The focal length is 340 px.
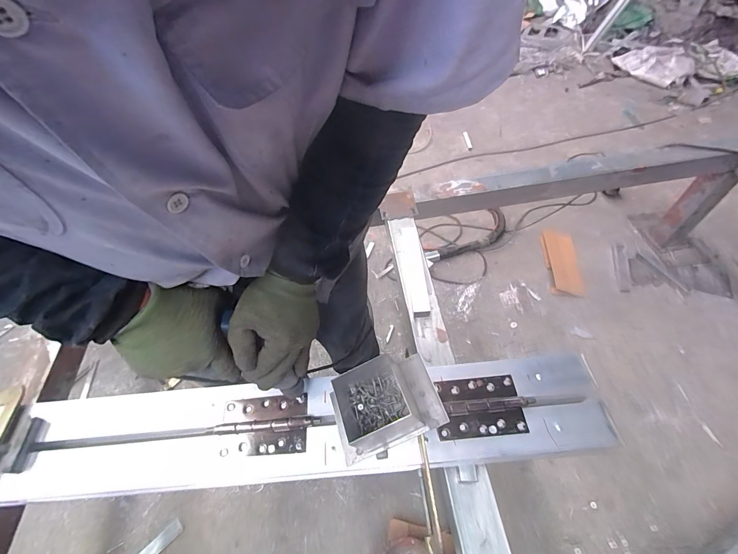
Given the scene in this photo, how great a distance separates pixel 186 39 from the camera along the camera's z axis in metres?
0.146

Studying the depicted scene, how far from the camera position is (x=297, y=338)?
0.412 metres

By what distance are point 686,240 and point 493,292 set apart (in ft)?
3.280

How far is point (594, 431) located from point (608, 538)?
67.4 centimetres

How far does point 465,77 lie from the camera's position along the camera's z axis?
219mm

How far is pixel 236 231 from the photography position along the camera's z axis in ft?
0.917

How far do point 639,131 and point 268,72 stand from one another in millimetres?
2848

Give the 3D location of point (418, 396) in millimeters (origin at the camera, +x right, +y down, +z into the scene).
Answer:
(82, 197, 565)

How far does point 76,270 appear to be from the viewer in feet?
0.985

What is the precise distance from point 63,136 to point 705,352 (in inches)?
70.88

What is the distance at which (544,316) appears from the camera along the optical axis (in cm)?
136.1

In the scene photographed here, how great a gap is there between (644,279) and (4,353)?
2.741 m

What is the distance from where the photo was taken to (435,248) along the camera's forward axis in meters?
1.555

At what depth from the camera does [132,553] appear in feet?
3.280

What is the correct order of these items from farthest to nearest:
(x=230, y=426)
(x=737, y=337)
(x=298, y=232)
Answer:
(x=737, y=337)
(x=230, y=426)
(x=298, y=232)

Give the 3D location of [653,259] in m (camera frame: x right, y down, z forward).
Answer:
(1.264, -0.080, 1.521)

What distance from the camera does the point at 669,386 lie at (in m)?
1.187

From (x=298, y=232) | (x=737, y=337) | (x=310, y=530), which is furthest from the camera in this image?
(x=737, y=337)

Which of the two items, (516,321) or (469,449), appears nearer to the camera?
(469,449)

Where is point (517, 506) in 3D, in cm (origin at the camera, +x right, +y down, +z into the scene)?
(43.5, 67.3, 100.6)

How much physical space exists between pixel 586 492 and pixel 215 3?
4.412ft

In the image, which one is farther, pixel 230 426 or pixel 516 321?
pixel 516 321

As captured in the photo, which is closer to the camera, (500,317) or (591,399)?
(591,399)
